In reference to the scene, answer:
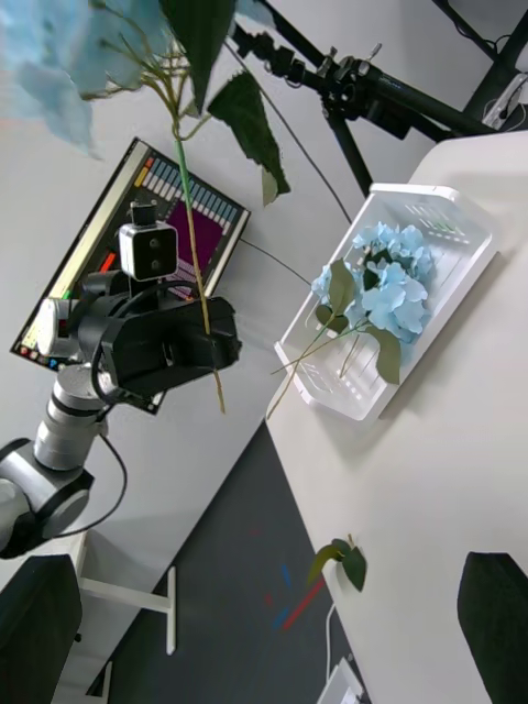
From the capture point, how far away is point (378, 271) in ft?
2.16

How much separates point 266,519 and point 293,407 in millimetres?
1604

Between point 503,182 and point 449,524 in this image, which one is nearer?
point 449,524

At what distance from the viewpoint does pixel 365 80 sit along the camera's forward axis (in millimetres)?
996

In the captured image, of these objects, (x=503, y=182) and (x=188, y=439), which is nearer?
(x=503, y=182)

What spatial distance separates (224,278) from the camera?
2.38 m

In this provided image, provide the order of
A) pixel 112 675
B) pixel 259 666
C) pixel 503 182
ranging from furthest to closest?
pixel 112 675, pixel 259 666, pixel 503 182

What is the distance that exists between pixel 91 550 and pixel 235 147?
2.71 metres

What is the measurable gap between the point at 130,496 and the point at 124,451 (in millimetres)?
363

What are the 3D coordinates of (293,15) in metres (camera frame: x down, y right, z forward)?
(-1.569, 0.161, 1.985)

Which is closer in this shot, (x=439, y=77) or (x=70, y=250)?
(x=70, y=250)

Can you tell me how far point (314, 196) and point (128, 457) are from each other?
1902mm

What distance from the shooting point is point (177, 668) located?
248.2 centimetres

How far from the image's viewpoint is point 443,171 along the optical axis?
835mm

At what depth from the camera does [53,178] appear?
201.9 cm

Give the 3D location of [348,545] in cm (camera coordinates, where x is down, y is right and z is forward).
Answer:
(28.0, 13.1, 62.8)

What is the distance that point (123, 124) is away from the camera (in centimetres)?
200.7

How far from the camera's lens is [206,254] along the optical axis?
84.79 inches

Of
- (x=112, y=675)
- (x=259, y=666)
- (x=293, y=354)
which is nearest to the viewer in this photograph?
(x=293, y=354)

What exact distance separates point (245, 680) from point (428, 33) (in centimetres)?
318.9

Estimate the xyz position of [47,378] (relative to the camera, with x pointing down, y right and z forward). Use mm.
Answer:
(133, -1101, 2251)

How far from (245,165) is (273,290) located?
2.217 ft

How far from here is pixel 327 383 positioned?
784 millimetres
